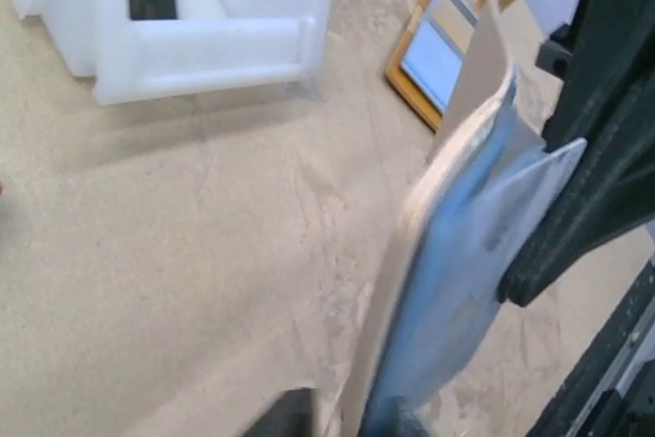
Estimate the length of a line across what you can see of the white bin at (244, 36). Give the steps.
Actual size ≈ 12.0 cm
Edges: (49, 31), (324, 31)
Size in pixels = 324 - 49 = 275 px
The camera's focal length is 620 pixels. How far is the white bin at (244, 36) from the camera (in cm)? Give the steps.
Depth = focal length * actual size / size in pixels = 620 * 12.0 / 275 = 27.1 cm
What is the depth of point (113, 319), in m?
0.233
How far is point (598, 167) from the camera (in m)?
0.151
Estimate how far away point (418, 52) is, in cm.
41.6
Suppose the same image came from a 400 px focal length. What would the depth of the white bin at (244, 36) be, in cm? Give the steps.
Depth = focal length * actual size / size in pixels = 400 * 12.0 / 275 = 17.5 cm
